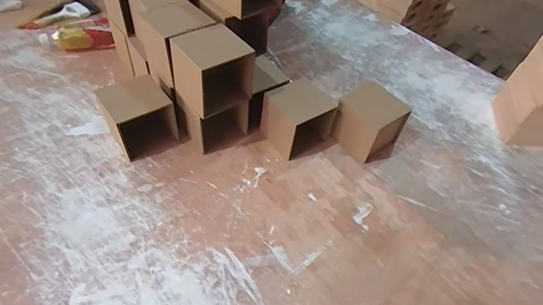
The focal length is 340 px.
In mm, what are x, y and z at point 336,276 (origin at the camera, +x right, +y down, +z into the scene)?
(109, 210, 568)

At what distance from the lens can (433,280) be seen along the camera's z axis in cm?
57.3

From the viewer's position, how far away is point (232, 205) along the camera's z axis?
63.4 centimetres

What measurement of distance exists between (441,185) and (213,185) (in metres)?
0.471

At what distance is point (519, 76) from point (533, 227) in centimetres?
36.0

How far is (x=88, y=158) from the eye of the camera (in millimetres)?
673

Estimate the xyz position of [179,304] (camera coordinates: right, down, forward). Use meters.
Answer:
(-0.143, 0.236, 0.521)

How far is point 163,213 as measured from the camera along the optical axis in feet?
2.017

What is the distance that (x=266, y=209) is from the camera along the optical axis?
0.636 meters

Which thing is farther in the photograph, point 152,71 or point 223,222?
point 152,71

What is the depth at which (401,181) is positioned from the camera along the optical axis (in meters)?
0.714

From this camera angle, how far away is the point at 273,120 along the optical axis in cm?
72.4

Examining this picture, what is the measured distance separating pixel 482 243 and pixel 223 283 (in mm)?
481

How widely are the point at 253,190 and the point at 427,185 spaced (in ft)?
1.206

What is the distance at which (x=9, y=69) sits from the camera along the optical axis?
2.798 feet

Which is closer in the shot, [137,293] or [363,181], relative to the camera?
[137,293]

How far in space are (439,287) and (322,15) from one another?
909mm

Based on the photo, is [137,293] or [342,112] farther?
[342,112]

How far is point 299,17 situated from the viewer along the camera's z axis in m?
1.103

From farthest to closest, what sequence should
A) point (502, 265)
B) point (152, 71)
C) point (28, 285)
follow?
point (152, 71) → point (502, 265) → point (28, 285)

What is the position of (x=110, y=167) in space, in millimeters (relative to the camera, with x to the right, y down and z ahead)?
(-320, 30, 667)

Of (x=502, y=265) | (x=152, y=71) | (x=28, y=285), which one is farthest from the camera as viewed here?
(x=152, y=71)

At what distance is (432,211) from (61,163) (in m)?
0.741
